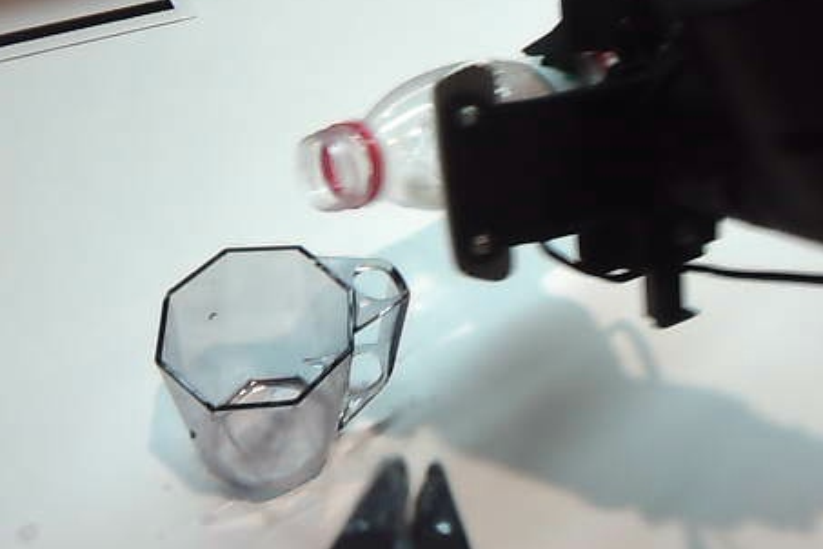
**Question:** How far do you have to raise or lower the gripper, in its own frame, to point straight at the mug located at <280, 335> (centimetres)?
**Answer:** For the arm to point straight at the mug located at <280, 335>, its up/down shift in the tool frame is 19.7 cm down.

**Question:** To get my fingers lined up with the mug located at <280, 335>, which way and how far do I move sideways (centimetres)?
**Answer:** 10.1 cm to the left to line up with the mug located at <280, 335>.

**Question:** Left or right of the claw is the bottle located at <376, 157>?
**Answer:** Should be left.

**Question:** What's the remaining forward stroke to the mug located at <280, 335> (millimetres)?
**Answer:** Looks like 256 mm.

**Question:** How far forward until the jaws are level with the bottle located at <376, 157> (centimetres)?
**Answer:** Roughly 19.8 cm.

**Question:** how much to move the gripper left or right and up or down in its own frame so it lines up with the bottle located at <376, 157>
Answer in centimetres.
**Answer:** Aligning the claw with the bottle located at <376, 157> in the tool frame takes 3.6 cm to the left and 6.4 cm down.

